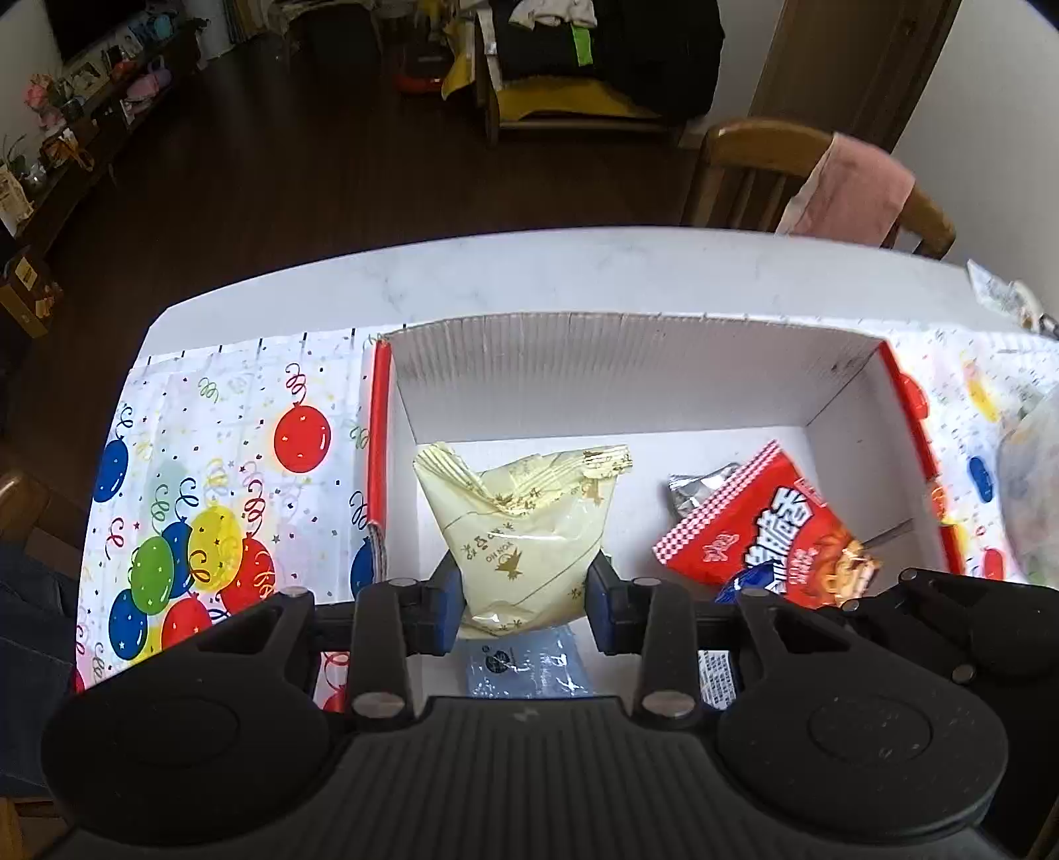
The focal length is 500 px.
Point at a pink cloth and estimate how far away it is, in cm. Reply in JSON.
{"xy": [854, 192], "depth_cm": 53.6}
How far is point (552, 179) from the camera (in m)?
1.54
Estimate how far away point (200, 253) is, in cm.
138.7
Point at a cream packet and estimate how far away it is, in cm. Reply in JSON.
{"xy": [523, 524], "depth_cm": 13.6}
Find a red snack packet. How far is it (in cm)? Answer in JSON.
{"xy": [766, 515], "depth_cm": 23.2}
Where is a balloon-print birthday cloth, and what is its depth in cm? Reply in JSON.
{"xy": [230, 491], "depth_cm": 28.2}
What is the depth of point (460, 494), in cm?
13.6
